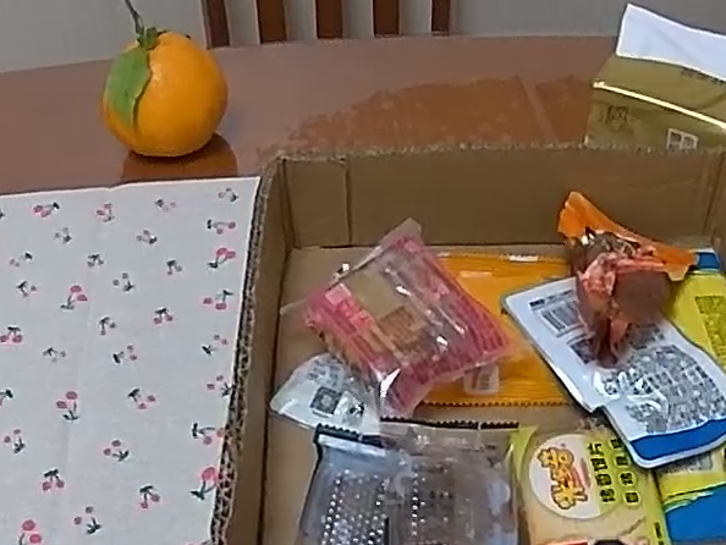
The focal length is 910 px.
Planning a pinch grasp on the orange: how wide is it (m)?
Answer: 0.076 m
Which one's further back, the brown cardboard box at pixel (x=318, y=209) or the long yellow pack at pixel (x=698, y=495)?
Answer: the brown cardboard box
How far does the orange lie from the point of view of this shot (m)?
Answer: 0.541 m
